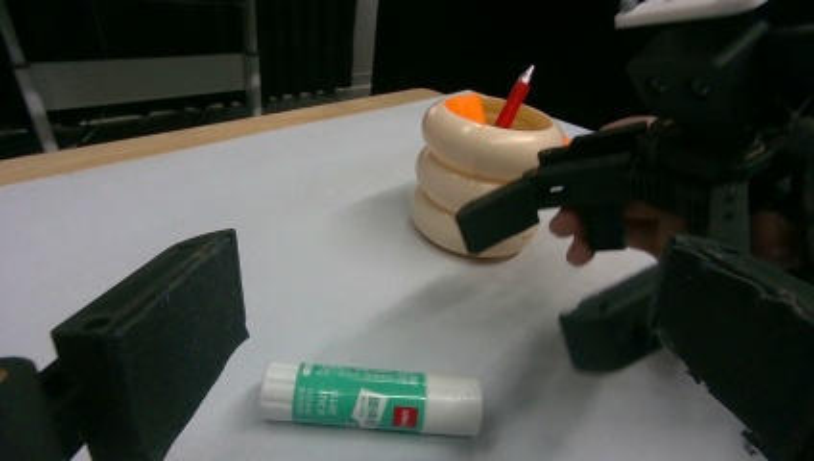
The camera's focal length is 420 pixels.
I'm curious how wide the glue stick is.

~2.5 centimetres

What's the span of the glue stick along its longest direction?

~9.7 centimetres

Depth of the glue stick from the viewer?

~17.8 centimetres

